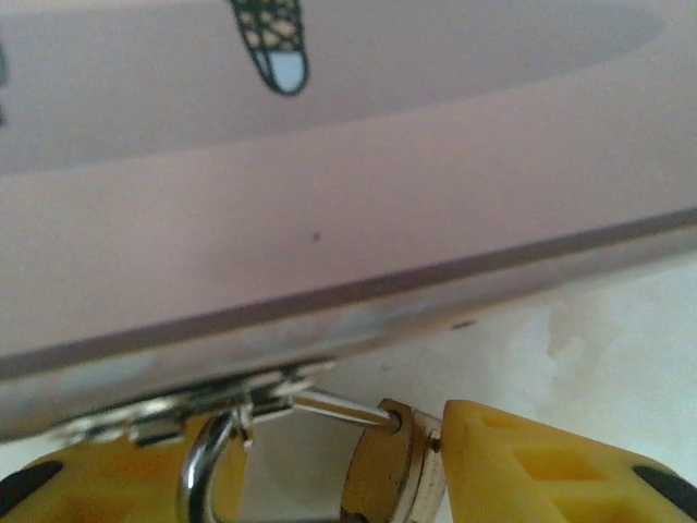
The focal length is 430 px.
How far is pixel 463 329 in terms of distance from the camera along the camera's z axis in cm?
12.0

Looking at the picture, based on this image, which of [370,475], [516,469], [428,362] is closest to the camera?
[516,469]

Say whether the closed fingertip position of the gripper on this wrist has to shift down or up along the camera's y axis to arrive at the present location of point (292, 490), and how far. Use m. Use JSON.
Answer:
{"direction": "down", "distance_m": 0.021}

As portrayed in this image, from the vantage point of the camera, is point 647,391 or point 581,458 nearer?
point 581,458

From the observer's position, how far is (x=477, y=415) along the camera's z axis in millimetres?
82

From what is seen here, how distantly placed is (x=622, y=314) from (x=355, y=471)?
3.79 inches

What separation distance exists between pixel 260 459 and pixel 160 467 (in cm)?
4.4

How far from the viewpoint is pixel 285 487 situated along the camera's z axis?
0.341 feet

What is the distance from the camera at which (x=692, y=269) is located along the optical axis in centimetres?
13.7

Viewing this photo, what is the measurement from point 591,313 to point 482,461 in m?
0.080

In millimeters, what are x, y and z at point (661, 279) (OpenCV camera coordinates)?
(102, 5, 134)

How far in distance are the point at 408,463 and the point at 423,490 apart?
0.036 ft

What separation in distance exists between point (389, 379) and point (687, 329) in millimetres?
98

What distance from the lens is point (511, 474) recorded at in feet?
0.204

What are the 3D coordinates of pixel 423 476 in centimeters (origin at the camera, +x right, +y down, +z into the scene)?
(1.7, 4.5, 9.0)

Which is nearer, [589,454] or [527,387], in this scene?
[589,454]

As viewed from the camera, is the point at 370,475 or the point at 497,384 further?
the point at 497,384

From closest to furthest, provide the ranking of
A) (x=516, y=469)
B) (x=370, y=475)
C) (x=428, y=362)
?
(x=516, y=469) < (x=370, y=475) < (x=428, y=362)

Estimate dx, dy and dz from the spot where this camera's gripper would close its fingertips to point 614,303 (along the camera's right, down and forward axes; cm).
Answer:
(8.3, -2.3, 3.6)

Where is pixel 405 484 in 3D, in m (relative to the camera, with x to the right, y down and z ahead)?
(0.013, 0.044, 0.085)

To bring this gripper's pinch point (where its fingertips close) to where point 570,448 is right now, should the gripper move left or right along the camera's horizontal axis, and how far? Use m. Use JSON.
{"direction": "right", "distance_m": 0.037}

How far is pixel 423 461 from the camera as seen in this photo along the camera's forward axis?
9.0cm

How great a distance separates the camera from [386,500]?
0.084 metres

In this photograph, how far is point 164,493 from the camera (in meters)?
0.057

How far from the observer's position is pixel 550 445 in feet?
0.233

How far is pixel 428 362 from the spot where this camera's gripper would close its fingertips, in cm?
3.3

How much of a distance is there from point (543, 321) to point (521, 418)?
5.3 centimetres
